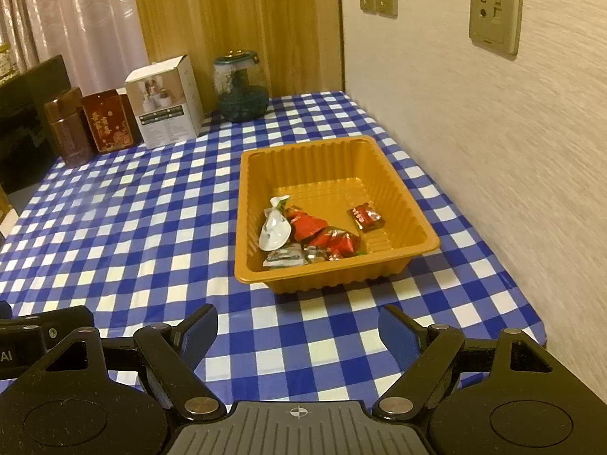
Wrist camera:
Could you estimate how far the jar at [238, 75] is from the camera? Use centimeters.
69.2 cm
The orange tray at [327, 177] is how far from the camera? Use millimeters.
543 mm
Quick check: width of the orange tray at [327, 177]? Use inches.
8.5 in
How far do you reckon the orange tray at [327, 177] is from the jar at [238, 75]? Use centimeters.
35.7 cm
